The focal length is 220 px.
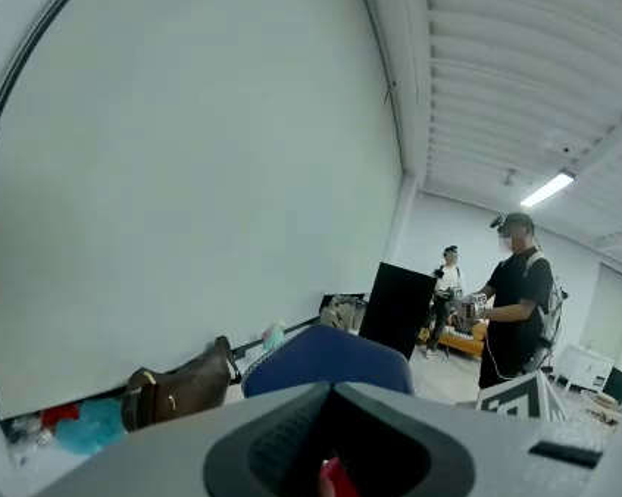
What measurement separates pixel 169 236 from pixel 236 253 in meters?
0.26

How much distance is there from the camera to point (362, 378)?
45.7 centimetres

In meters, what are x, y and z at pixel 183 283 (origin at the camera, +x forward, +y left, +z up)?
(0.590, 0.368, -0.092)

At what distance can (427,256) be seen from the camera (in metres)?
3.83

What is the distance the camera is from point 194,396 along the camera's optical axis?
512mm

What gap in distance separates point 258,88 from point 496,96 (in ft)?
7.88

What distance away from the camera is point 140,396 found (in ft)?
1.34

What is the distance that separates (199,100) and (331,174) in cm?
84.8

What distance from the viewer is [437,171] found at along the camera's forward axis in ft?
11.65

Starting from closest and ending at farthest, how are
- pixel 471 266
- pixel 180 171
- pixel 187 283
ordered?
pixel 180 171 < pixel 187 283 < pixel 471 266

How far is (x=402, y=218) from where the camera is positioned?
3310 millimetres

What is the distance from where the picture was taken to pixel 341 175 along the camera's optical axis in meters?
1.36

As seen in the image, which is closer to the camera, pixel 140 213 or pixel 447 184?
pixel 140 213

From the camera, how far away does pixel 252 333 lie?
933 millimetres

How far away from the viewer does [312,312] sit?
1.51m

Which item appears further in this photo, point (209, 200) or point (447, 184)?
point (447, 184)

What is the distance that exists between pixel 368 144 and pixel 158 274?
1655 mm

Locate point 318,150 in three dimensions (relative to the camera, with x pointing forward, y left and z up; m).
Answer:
(1.058, -0.031, 0.481)

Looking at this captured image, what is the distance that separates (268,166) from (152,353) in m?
0.71

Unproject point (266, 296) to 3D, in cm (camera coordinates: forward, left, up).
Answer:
(97.8, 20.1, -21.3)

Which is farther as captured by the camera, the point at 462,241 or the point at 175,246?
the point at 462,241

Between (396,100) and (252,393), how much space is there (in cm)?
254.6

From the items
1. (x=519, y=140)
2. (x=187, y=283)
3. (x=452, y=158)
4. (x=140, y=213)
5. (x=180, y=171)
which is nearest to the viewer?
(x=140, y=213)
